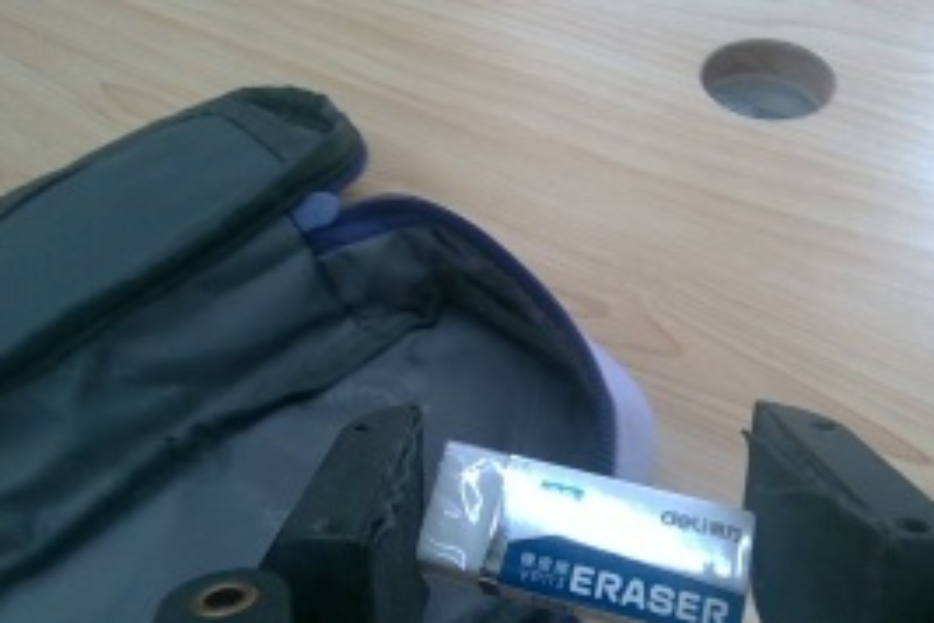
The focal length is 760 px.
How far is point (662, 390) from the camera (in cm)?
21.3
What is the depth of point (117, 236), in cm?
20.8
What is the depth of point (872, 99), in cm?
27.4
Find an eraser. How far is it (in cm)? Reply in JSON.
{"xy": [585, 544], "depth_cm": 8.4}
